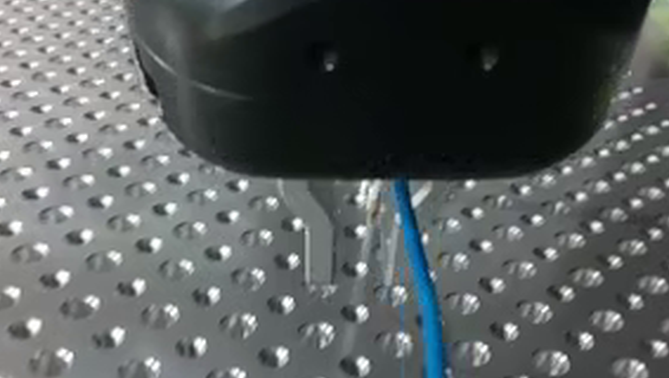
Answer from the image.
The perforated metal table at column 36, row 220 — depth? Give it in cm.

20.8 centimetres

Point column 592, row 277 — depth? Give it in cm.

22.1 centimetres

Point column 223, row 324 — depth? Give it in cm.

18.0 centimetres

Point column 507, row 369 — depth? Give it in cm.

17.8 centimetres

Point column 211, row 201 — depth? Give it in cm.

23.2 centimetres

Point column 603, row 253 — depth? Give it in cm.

23.1 centimetres

